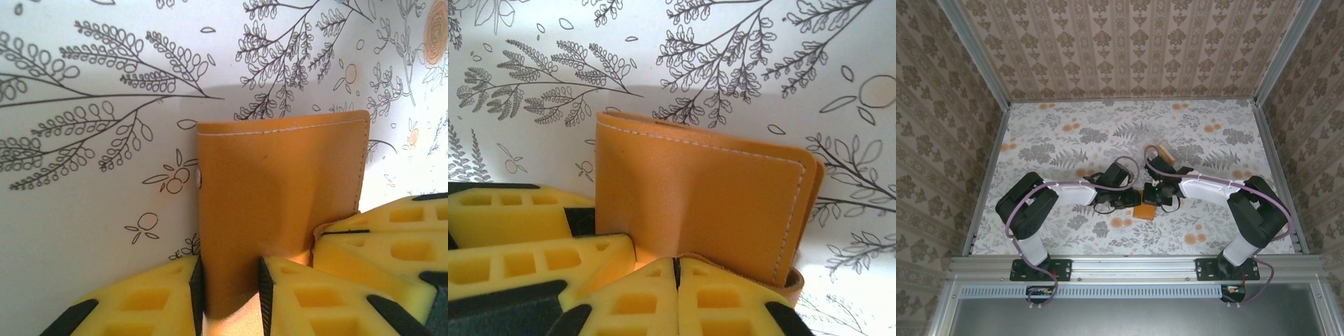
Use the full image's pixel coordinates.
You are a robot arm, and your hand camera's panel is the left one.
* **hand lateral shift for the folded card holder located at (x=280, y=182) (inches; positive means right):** +0.6
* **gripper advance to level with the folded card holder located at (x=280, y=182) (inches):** 0.3
